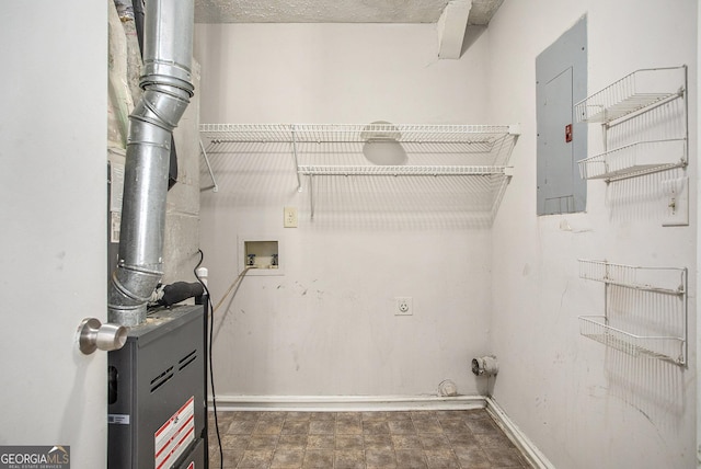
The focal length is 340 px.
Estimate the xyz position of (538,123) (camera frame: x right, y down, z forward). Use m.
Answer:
(0.90, -0.53, 1.62)

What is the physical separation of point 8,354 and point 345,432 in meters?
1.74

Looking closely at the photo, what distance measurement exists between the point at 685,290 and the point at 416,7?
1.92m

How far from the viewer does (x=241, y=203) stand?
217cm

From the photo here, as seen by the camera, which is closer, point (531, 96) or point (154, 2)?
point (154, 2)

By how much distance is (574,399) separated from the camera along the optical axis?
4.48 ft

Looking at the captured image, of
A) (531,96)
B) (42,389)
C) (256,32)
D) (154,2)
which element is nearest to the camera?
(42,389)

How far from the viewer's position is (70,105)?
0.59 meters

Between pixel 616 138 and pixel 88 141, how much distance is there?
4.90 ft

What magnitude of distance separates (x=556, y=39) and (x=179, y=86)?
153 cm

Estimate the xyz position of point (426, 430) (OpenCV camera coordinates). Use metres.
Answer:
(0.43, 1.11, 1.92)

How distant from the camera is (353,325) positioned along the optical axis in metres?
2.17

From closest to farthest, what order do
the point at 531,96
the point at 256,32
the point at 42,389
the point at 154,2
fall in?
1. the point at 42,389
2. the point at 154,2
3. the point at 531,96
4. the point at 256,32

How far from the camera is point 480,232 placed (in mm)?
2184

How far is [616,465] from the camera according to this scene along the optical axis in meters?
1.14

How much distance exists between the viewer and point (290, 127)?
201cm

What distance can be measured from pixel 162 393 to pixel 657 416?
137cm

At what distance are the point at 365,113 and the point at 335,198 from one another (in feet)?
1.89

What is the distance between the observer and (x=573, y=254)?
137 centimetres

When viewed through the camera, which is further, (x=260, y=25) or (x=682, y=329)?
(x=260, y=25)

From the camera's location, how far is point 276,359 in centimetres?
216

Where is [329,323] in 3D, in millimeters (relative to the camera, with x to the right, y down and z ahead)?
(-137, 572, 2170)

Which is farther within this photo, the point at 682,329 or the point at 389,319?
the point at 389,319
